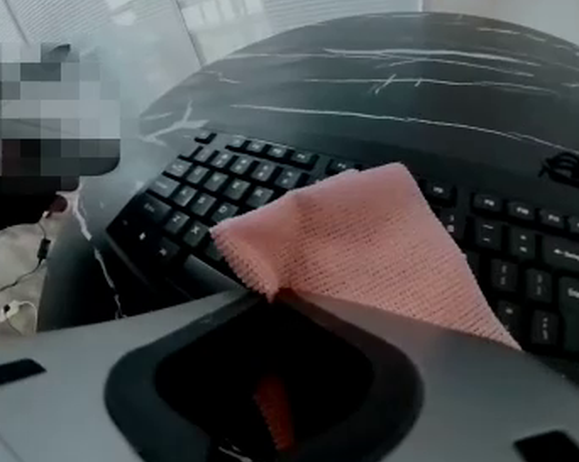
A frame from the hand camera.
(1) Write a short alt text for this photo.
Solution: A gripper holds a pink cloth over a black keyboard on a dark, marble-patterned table.
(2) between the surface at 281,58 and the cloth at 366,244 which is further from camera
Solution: The surface at 281,58.
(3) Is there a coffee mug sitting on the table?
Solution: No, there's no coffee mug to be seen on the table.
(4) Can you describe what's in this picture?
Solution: Seen from just behind a grey and black gripper, a pink textured cloth is draped across a black keyboard on a dark surface with white veins, with a pixelated patch at the left and some cables near the edges.
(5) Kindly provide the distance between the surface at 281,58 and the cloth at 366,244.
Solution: About 0.331 m.
